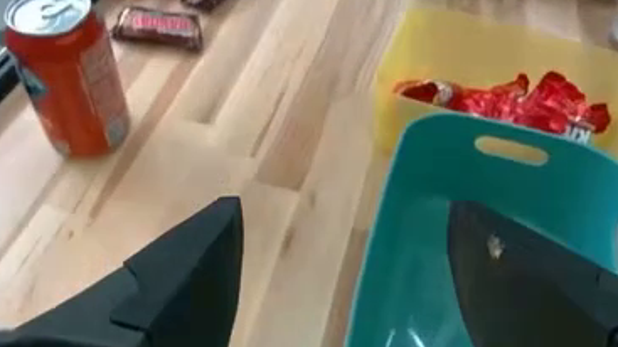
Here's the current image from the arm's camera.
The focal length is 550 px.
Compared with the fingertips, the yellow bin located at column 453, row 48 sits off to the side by 12.4cm right.
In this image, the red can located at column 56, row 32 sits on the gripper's left.
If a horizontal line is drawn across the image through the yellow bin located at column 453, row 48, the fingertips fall below it.
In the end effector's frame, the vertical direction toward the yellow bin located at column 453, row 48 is down.
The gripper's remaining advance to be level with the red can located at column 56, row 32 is 25.0cm.
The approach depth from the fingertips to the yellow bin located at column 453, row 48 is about 38.7cm.
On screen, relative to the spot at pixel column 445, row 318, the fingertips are higher.
